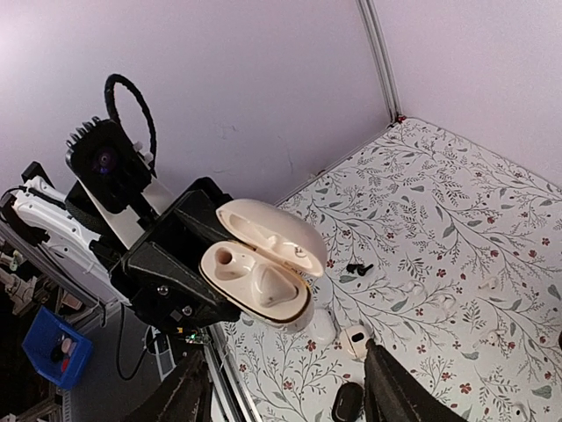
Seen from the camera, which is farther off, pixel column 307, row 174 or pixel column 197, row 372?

Looks like pixel column 307, row 174.

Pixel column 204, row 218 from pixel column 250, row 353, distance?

Looks like 40.8cm.

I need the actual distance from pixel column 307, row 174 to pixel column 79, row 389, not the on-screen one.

Around 85.7cm, point to point.

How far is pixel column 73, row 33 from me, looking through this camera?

Around 41.5cm.

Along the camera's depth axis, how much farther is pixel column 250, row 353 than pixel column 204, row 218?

Estimated 32.3cm.

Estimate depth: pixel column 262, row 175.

It's roughly 76.5cm from the lens.

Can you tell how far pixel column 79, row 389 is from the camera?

Roughly 54.9cm.

